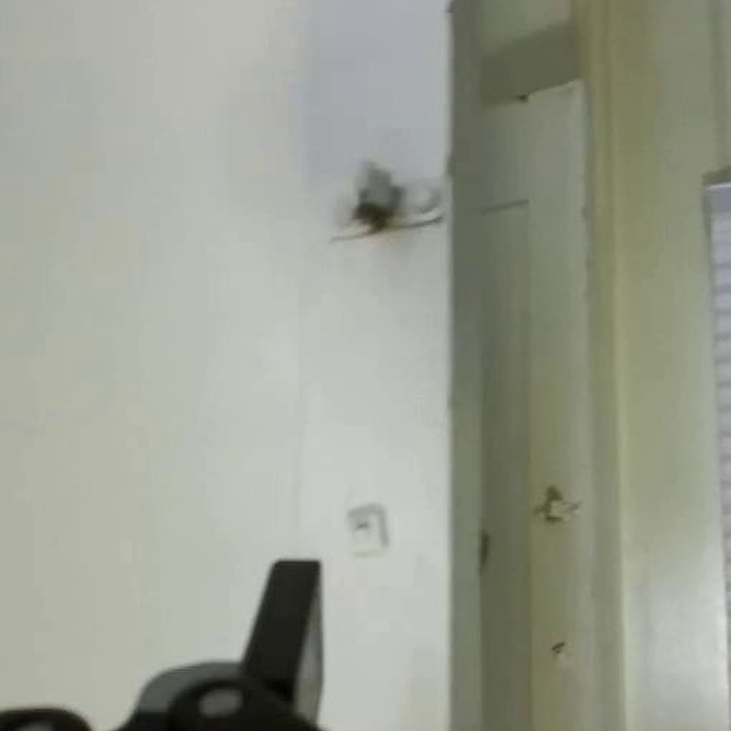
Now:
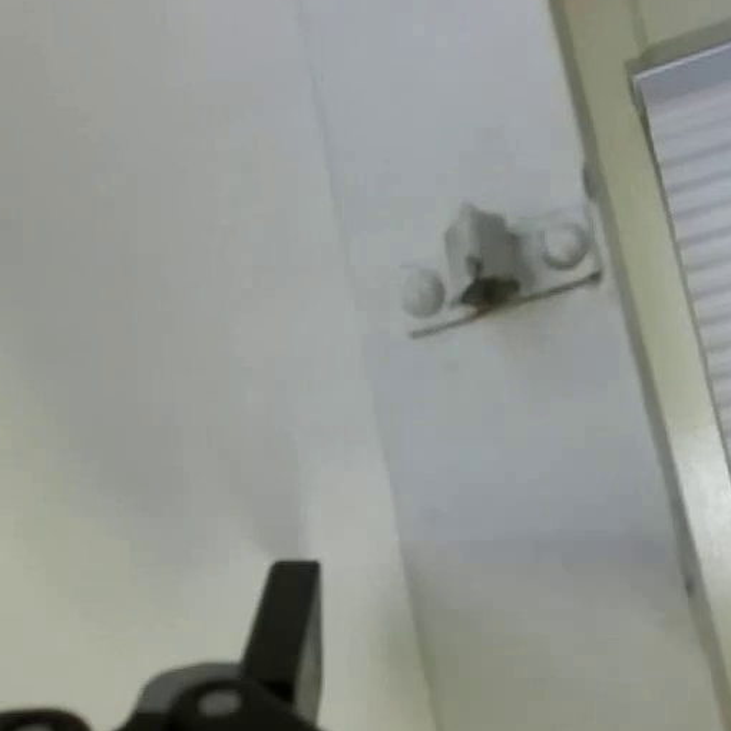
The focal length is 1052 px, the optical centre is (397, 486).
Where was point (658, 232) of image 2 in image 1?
[696, 320]
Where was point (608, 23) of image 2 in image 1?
[695, 139]
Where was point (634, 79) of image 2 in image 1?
[707, 189]
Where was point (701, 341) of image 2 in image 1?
[721, 424]
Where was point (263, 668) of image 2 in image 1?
on the gripper
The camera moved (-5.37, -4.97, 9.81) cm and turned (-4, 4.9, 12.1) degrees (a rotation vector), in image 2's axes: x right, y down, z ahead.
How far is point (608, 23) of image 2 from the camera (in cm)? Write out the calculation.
Match in image 1: (695, 139)
Lens distortion: small
Without the rotation = (695, 139) rotated by (4, -4.9, -12.1) degrees = (520, 16)
Parallax in x = 520 - 608 = -88 px
Pixels from centre = 520 - 397 = 123 px
Depth = (focal length × move right - pixels from centre × move ahead) / parallax = (1052 × (-5.37) - 123 × 9.81) / (-88) = (-5649.24 - 1206.63) / (-88) = -6855.87 / (-88) = 77.9 cm
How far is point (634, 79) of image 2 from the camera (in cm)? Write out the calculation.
Match in image 1: (707, 189)
Lens distortion: small
Without the rotation = (707, 189) rotated by (4, -4.9, -12.1) degrees = (542, 65)
Parallax in x = 542 - 634 = -92 px
Pixels from centre = 542 - 397 = 145 px
Depth = (focal length × move right - pixels from centre × move ahead) / parallax = (1052 × (-5.37) - 145 × 9.81) / (-92) = (-5649.24 - 1422.45) / (-92) = -7071.69 / (-92) = 76.9 cm
